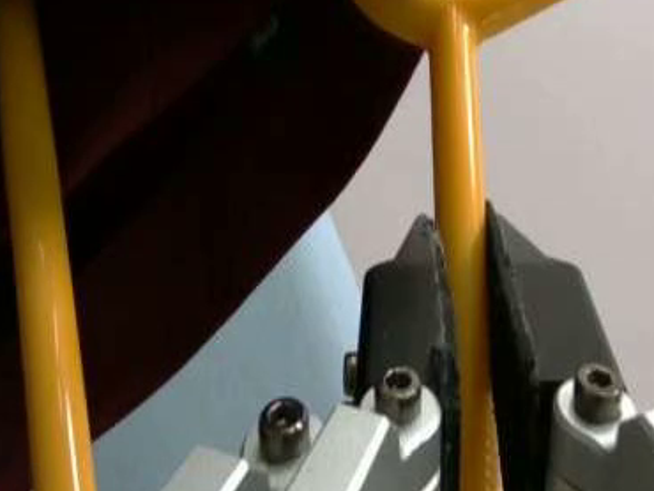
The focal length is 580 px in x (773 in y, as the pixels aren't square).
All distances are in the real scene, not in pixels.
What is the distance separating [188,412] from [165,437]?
24 millimetres

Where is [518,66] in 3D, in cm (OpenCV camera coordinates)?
(23.6, -16.6, 68.1)

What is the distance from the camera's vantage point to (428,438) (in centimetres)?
8.1

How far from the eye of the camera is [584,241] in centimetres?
63.3

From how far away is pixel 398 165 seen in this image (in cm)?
68.9

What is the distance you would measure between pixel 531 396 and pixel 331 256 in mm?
502

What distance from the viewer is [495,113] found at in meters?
0.677

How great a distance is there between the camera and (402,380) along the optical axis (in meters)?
0.085

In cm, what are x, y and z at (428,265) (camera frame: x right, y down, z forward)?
(2.0, 0.3, 10.8)

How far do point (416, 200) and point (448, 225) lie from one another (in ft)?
1.833

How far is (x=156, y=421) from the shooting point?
1.732 feet

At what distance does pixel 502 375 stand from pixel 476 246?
2.7cm

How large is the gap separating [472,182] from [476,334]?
0.087 feet

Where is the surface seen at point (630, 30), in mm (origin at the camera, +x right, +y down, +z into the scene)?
(371, -198, 660)

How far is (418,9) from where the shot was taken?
0.452 feet

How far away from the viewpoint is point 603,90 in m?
0.656

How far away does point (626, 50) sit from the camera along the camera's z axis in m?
0.657

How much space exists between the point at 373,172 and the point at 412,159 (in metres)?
0.048
